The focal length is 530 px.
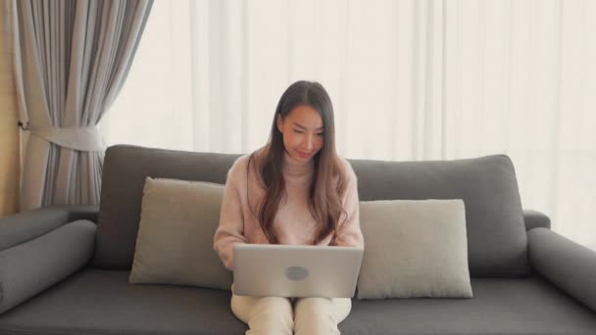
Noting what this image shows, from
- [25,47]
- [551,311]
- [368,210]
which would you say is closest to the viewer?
[551,311]

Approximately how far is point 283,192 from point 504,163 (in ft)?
3.41

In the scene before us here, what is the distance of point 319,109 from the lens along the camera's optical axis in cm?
175

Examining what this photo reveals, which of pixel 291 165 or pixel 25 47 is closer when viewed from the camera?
pixel 291 165

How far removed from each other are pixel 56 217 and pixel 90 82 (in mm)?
698

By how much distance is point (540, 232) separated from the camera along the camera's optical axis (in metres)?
2.21

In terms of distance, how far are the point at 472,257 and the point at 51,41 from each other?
2179mm

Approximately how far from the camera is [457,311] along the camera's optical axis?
1792 millimetres

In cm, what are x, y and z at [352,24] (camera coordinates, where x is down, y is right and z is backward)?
(-75, 28, -275)

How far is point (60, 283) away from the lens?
6.63 feet

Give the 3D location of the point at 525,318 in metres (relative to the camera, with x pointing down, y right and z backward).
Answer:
(0.49, 0.74, -1.71)

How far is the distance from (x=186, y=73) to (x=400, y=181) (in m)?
1.28

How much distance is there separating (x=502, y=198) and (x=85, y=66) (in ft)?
6.65

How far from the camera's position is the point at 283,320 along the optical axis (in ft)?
5.04

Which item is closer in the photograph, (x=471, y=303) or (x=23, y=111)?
(x=471, y=303)

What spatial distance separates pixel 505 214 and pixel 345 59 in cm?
112

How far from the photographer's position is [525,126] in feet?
9.20

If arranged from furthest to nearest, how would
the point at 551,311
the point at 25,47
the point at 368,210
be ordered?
the point at 25,47, the point at 368,210, the point at 551,311

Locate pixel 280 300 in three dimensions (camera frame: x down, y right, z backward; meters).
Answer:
(0.41, -0.05, -1.61)

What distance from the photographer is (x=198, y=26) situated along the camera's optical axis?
2.74 metres

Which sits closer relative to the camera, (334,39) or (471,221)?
(471,221)

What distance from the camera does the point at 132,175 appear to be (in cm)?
227

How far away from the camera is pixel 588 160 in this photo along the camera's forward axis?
9.42 ft
